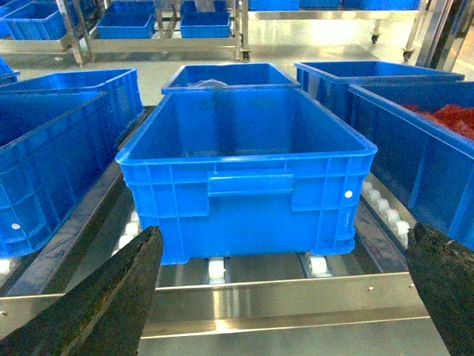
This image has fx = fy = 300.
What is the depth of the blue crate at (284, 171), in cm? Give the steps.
Physical size ≈ 30.7 cm
Opposite edges: (125, 181), (370, 166)
Size in pixels = √((370 − 125)² + (181 − 166)²) = 245 px
Depth = focal length × physical size ÷ size in pixels = 300 × 30.7 ÷ 245 = 37.6 cm
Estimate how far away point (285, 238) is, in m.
0.428
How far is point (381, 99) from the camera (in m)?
0.616
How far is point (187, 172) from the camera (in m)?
0.358
